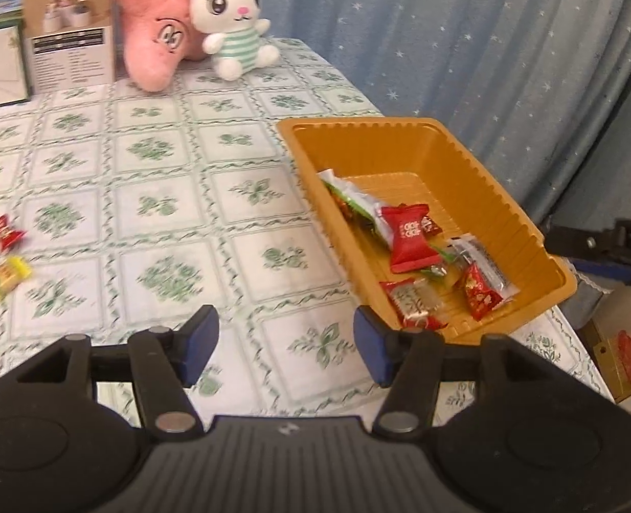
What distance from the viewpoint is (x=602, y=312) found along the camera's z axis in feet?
3.714

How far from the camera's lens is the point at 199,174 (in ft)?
1.232

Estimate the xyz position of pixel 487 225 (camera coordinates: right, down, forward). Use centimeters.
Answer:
(18.4, -3.0, 38.0)

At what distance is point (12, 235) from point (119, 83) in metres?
0.316

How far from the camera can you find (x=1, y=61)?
334 millimetres

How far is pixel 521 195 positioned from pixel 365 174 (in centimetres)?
96.9

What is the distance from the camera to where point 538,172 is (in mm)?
1072

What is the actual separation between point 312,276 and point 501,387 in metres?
0.261

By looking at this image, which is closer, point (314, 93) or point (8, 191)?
point (8, 191)

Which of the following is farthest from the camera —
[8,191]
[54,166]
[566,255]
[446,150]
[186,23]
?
[186,23]

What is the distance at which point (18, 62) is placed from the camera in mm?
351

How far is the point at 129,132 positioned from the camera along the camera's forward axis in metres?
0.393

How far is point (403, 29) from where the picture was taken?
76.5 centimetres

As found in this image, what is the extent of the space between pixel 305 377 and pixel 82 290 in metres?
0.188

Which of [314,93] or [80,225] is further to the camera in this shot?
[314,93]

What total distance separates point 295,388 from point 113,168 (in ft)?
0.929

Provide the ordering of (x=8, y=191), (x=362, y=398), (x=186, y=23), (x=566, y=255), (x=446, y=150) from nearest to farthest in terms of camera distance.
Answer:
(x=566, y=255) → (x=362, y=398) → (x=8, y=191) → (x=446, y=150) → (x=186, y=23)

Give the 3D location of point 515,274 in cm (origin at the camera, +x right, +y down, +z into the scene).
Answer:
(20.3, 2.2, 35.2)

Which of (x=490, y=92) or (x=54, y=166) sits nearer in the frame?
(x=54, y=166)

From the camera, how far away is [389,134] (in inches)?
16.45

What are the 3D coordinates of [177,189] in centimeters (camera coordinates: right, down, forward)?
(-13.6, -6.5, 35.6)

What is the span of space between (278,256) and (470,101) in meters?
0.919

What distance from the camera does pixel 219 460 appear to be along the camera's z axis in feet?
0.175
